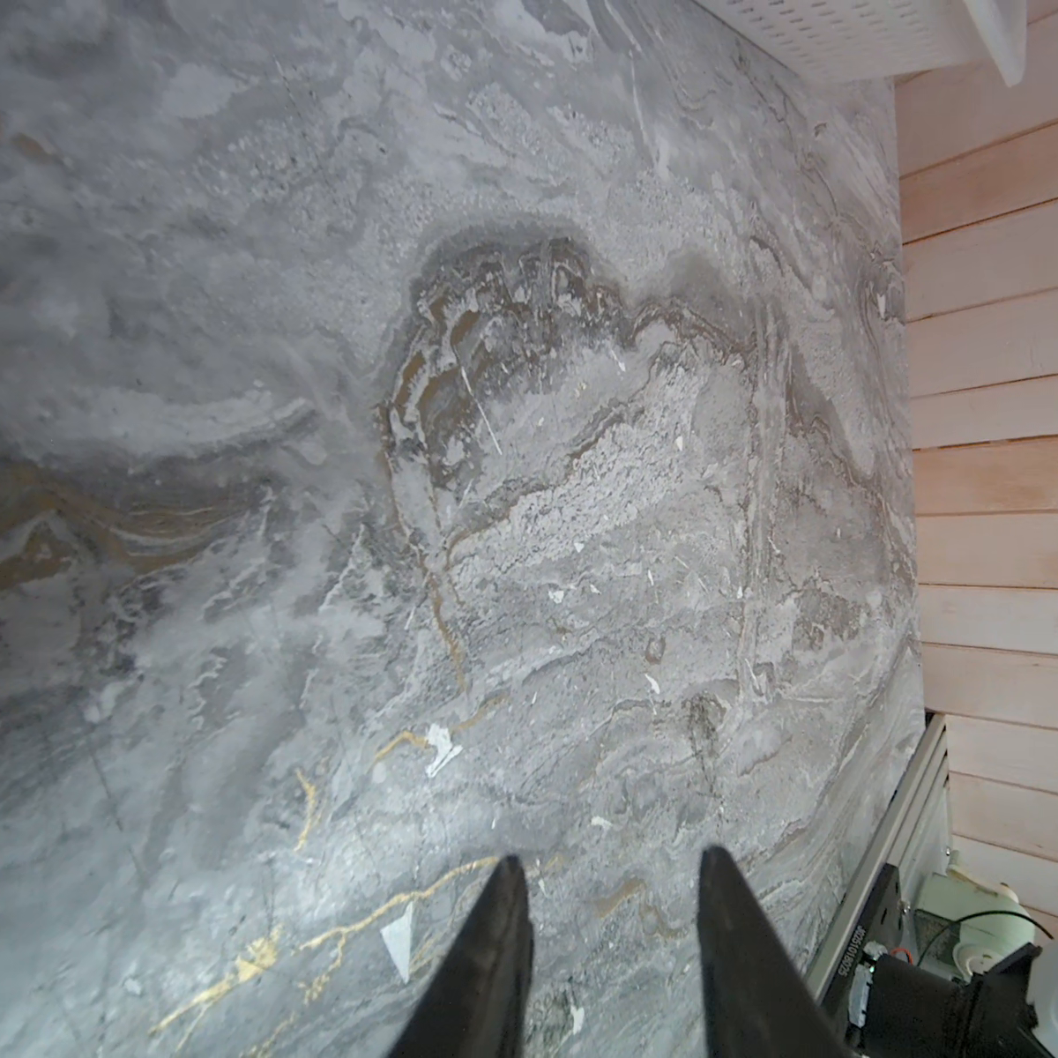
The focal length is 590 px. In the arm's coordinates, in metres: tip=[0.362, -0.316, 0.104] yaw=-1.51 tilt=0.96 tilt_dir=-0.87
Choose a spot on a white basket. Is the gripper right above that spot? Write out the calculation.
White basket: pixel (833, 41)
Where the gripper would land: (346, 768)
Gap right in the image ≈ 0.203 m
Gap up in the image ≈ 0.282 m
Image right, in the arm's axes = (cos(yaw), sin(yaw)) = (cos(-1.51), sin(-1.51)) = (0.061, -0.998)
Image up, in the arm's axes = (-sin(yaw), cos(yaw)) = (0.998, 0.061)
Move = gap right × image right + gap up × image up = 0.203 × (0.061, -0.998) + 0.282 × (0.998, 0.061) = (0.294, -0.185) m
New position = tip + move = (0.362, -0.316) + (0.294, -0.185) = (0.656, -0.501) m
Distance to move = √(0.294² + (-0.185)²) = 0.347 m
Lined up (within 0.02 m)? 0.347 ≥ 0.02, so no
